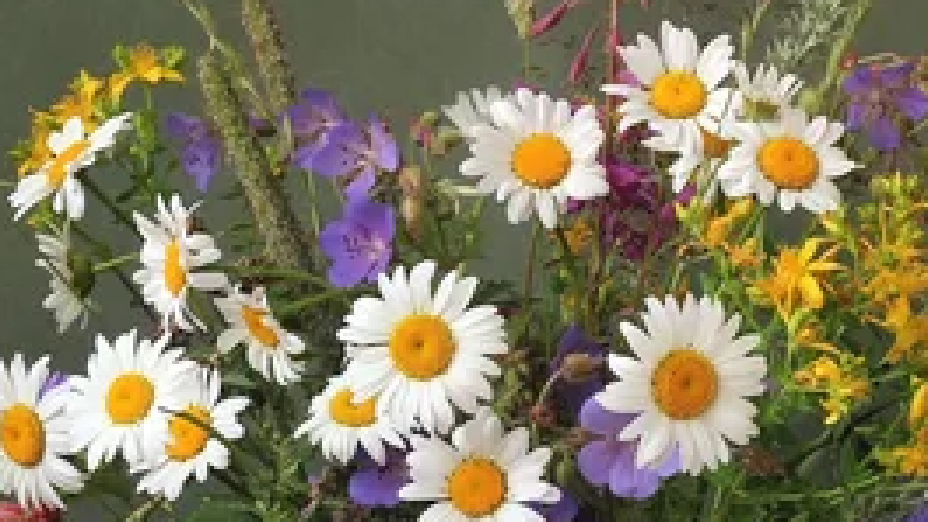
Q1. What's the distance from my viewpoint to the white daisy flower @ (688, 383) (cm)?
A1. About 117.2 centimeters.

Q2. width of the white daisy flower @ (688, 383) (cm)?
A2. About 4.6 centimeters.

